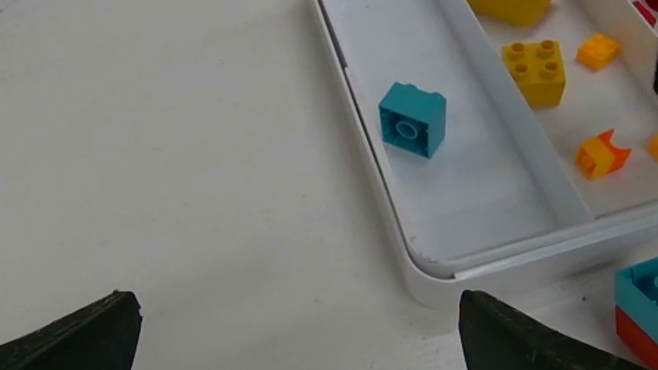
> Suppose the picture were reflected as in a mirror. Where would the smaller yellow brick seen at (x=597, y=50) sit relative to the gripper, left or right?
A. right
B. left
B. left
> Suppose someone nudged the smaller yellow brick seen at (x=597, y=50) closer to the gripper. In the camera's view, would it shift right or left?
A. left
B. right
A. left
